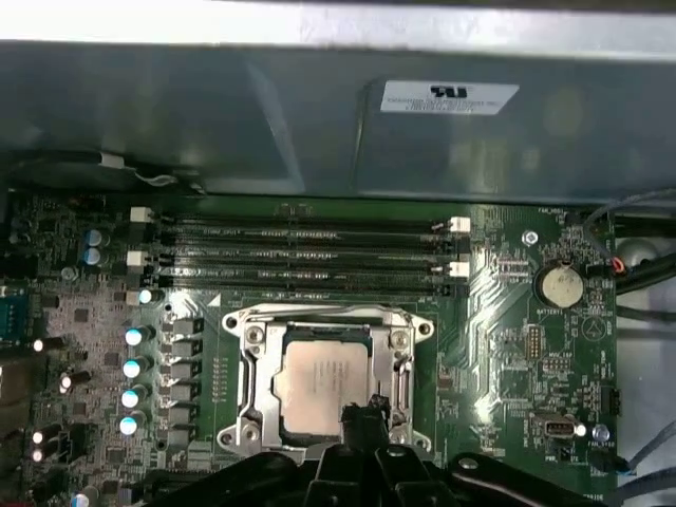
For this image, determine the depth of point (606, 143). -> 12.6 centimeters
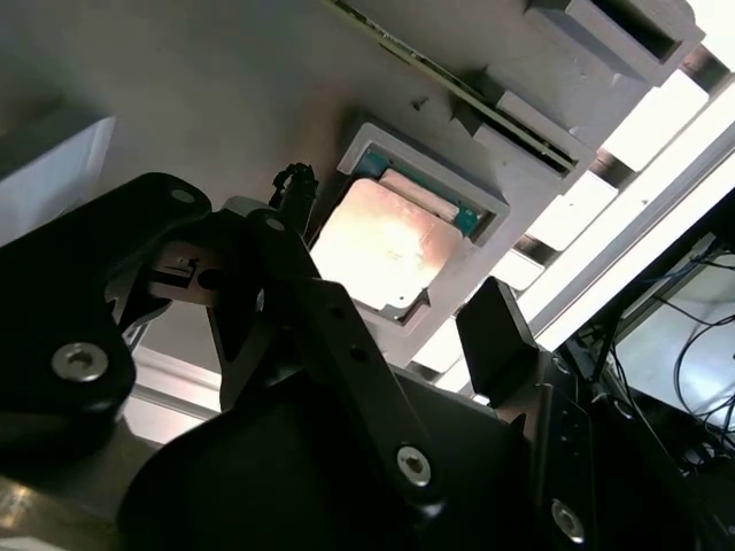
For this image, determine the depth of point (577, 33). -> 12.2 centimeters
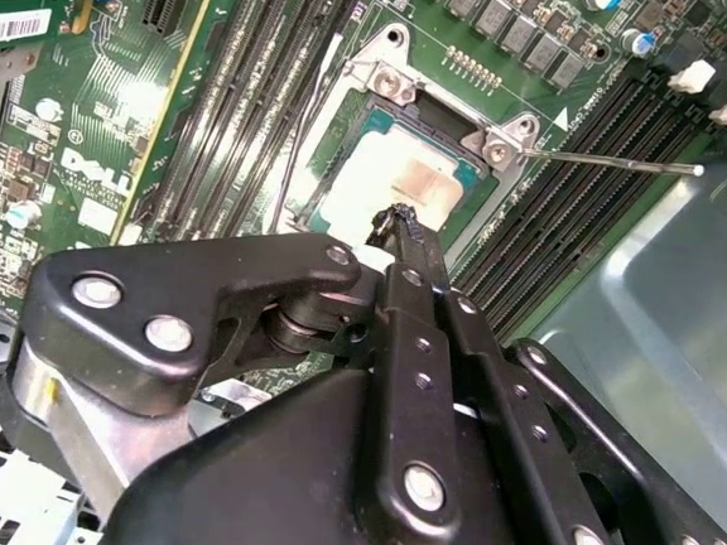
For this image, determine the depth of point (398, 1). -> 16.1 centimeters
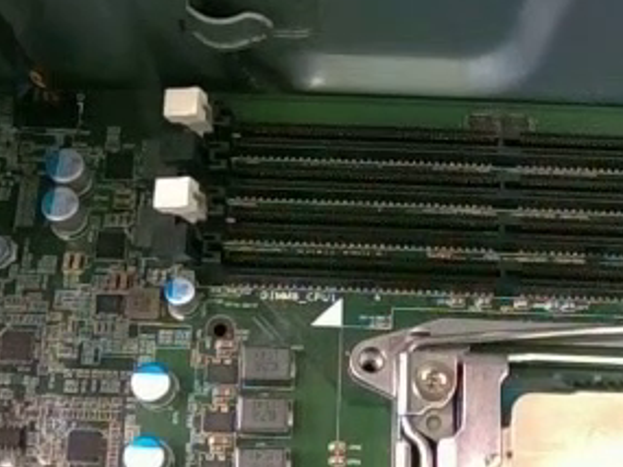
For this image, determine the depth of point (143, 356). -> 18.3 centimeters
